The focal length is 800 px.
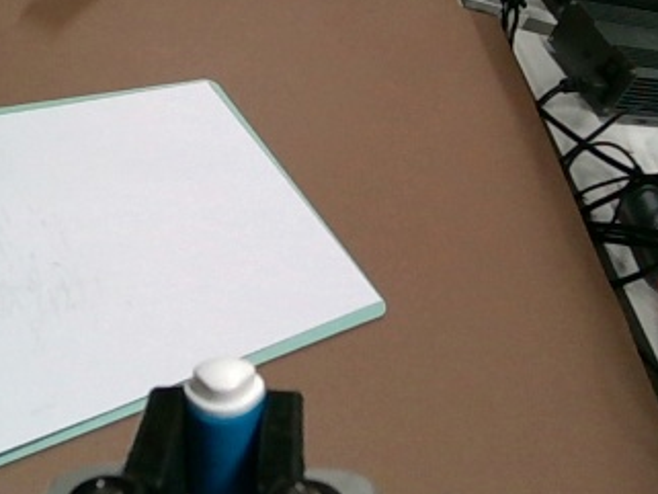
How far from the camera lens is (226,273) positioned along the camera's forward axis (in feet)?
1.49

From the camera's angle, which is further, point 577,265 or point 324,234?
point 577,265

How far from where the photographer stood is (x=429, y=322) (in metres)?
0.49

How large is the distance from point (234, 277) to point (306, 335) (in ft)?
0.17

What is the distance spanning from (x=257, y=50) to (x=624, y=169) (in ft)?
0.97

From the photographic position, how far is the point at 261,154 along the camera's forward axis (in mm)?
533

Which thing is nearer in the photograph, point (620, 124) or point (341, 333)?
point (341, 333)

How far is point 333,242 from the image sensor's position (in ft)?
1.64

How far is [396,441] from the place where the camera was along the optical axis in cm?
42.2

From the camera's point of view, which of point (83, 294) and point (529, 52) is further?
point (529, 52)

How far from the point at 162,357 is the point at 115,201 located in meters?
0.11

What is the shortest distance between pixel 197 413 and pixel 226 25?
1.737ft

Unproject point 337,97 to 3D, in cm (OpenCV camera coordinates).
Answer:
(0.6, -11.7, 61.2)

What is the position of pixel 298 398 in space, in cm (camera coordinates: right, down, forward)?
(-0.6, 2.9, 15.7)

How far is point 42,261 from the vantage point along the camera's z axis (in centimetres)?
41.3

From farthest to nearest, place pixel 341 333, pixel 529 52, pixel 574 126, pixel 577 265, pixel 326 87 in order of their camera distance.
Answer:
pixel 529 52, pixel 574 126, pixel 326 87, pixel 577 265, pixel 341 333

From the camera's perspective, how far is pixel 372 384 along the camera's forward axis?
44.0 cm

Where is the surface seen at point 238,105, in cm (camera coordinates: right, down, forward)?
(-6.5, -10.2, 56.4)

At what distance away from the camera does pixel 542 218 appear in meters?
0.60

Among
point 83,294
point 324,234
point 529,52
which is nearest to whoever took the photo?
point 83,294

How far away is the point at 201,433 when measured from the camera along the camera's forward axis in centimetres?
14.4

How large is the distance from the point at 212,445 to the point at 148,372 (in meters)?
0.26

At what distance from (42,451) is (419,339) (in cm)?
21.9
